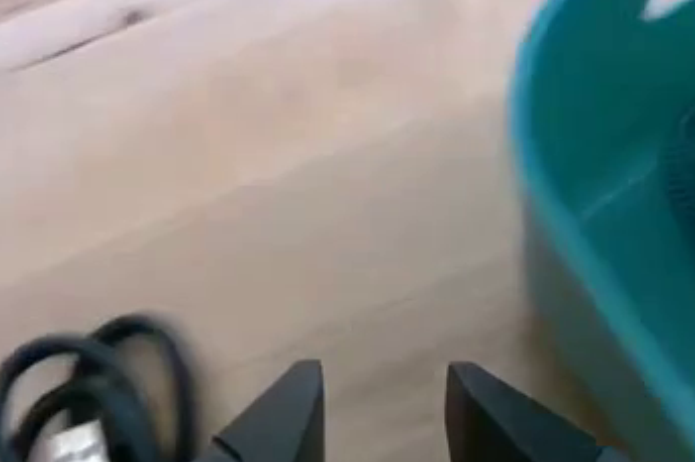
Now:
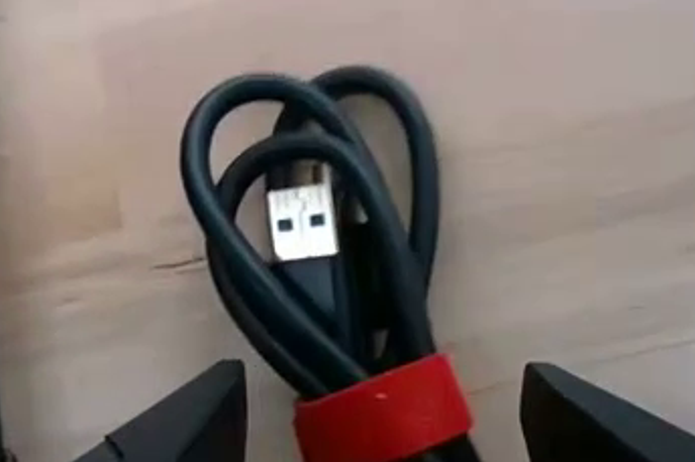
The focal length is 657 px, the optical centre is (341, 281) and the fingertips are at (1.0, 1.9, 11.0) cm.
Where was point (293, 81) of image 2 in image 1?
[78, 338]
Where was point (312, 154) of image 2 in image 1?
[90, 397]
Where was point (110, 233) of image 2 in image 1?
out of view
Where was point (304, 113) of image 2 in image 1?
[89, 364]
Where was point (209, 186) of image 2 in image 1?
[6, 435]
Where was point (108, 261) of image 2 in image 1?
out of view
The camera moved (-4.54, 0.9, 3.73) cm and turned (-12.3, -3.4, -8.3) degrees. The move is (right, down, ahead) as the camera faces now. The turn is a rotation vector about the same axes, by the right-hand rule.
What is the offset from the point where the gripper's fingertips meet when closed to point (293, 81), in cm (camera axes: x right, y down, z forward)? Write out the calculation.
Match in image 1: (78, 338)
Lens distortion: small
With the camera's turn undone = (78, 338) rotated by (12.3, 3.4, 8.3) degrees = (125, 162)
Disparity in x = 125 - 293 = -168 px
Pixels from centre = 125 - 341 = -216 px
Depth = (focal length * move right - pixels from centre * move ahead) / disparity = (657 * (-4.54) - (-216) * 3.73) / (-168) = (-2982.78 - (-805.68)) / (-168) = -2177.1 / (-168) = 13.0 cm
Right of the camera = (x - centre x) * depth / focal length = (293 - 341) * 13.0 / 657 = -0.9 cm
Down from the camera = (y - centre y) * depth / focal length = (81 - 281) * 13.0 / 657 = -4.0 cm
From the fingertips = (right, down, depth) - fingertips = (-0.9, -4.0, 13.0) - (1.0, 1.9, 11.0) = (-1.9, -5.9, 2.0) cm
Between the fingers? no
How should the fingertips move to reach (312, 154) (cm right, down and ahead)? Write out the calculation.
Match in image 1: (90, 397)
Lens distortion: small
With the camera's turn undone = (90, 397) rotated by (12.3, 3.4, 8.3) degrees = (132, 221)
Disparity in x = 132 - 312 = -180 px
Pixels from centre = 132 - 341 = -209 px
Depth = (focal length * move right - pixels from centre * move ahead) / disparity = (657 * (-4.54) - (-209) * 3.73) / (-180) = (-2982.78 - (-779.57)) / (-180) = -2203.21 / (-180) = 12.2 cm
Right of the camera = (x - centre x) * depth / focal length = (312 - 341) * 12.2 / 657 = -0.5 cm
Down from the camera = (y - centre y) * depth / focal length = (154 - 281) * 12.2 / 657 = -2.4 cm
From the fingertips = (right, down, depth) - fingertips = (-0.5, -2.4, 12.2) - (1.0, 1.9, 11.0) = (-1.5, -4.3, 1.2) cm
Between the fingers? no
